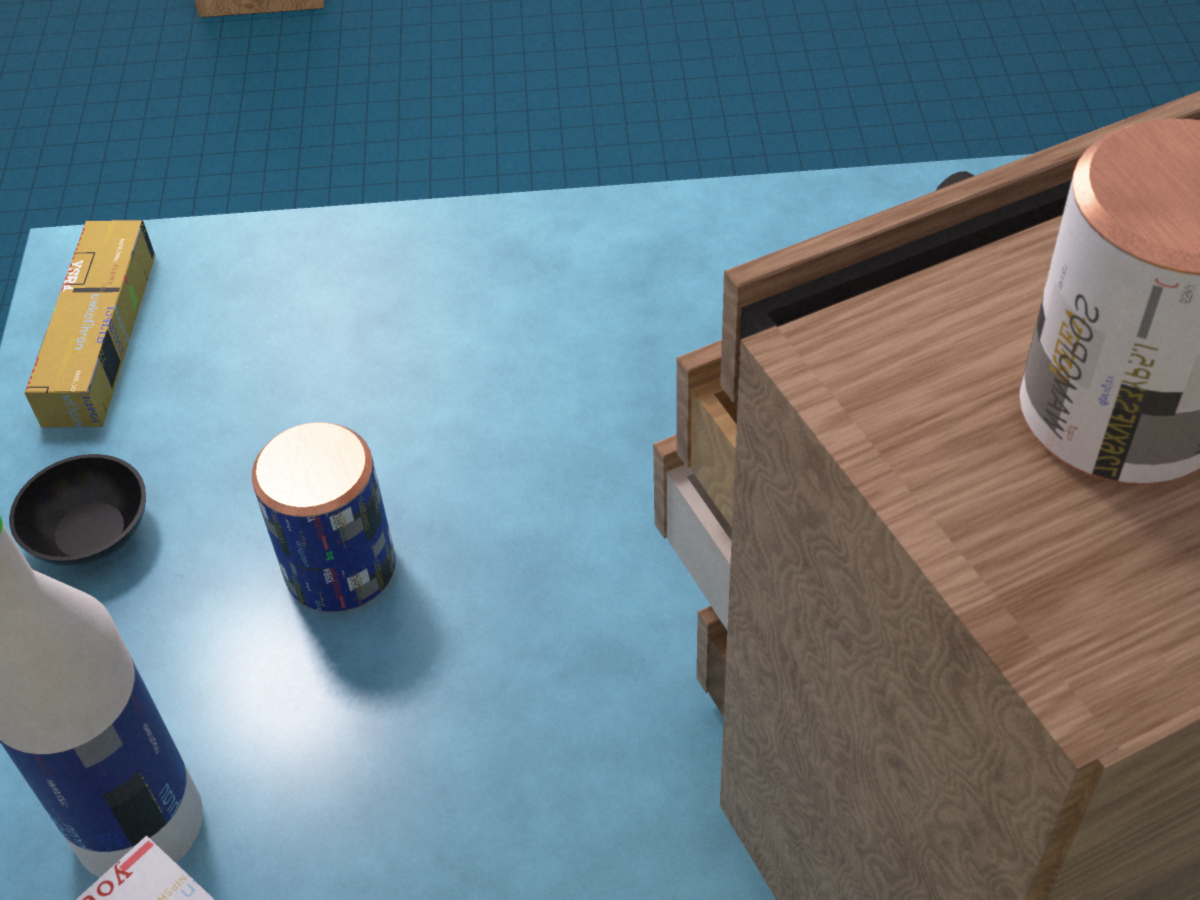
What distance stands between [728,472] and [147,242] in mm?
643

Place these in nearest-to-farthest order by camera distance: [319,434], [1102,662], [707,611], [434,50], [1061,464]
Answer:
[1102,662]
[1061,464]
[707,611]
[319,434]
[434,50]

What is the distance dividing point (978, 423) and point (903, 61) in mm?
1897

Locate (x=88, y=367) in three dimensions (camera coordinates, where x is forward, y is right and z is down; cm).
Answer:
(109.8, -36.4, -5.9)

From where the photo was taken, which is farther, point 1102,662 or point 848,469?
point 848,469

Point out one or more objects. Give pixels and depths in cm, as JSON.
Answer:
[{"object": "box", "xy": [91, 325], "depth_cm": 112.5}, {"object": "can", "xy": [325, 516], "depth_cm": 92.1}]

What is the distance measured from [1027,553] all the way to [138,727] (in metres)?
0.486

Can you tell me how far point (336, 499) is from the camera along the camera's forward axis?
3.018 ft

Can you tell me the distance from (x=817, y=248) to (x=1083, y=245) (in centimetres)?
18.2

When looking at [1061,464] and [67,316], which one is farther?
[67,316]

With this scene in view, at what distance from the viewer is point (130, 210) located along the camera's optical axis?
2.193 m

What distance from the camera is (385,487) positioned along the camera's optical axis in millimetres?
1066

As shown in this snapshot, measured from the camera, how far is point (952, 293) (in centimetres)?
61.6

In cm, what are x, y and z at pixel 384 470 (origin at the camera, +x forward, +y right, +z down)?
(107.6, -15.0, 1.4)

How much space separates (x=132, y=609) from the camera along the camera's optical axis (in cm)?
100.8

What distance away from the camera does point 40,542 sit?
1033 millimetres

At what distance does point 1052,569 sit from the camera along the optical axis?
1.732 feet

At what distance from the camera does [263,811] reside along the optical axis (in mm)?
910
